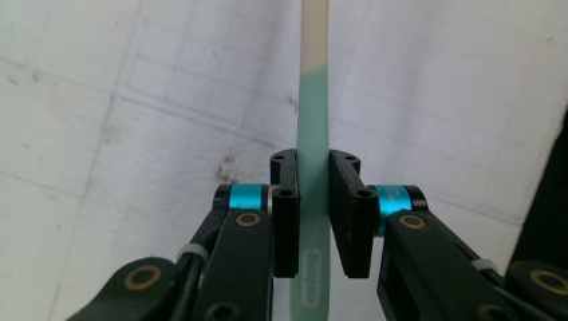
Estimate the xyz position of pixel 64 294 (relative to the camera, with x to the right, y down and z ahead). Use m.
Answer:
(-0.132, 0.082, 0.174)

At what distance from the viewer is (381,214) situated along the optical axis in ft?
0.244

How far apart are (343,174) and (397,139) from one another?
0.304 feet

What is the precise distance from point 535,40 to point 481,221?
0.105m

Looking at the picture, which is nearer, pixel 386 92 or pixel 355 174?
pixel 355 174

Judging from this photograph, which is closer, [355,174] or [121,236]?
[355,174]

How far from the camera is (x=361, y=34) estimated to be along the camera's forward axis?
16.3cm

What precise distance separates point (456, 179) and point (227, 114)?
136mm

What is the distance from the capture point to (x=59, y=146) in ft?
0.559

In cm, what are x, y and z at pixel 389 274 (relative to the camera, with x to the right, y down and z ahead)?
(2.5, 2.7, 6.9)

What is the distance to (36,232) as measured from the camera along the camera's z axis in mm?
173

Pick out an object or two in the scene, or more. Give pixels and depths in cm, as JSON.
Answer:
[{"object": "spatula", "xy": [314, 121], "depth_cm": 10.1}]

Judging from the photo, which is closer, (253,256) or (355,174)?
(253,256)

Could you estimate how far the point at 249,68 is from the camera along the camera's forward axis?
0.164m

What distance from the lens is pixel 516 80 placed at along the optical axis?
0.162 metres

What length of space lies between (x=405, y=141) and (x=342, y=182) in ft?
0.316

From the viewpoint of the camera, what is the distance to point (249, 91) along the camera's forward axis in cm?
16.5

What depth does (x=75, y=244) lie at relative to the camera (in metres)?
0.173
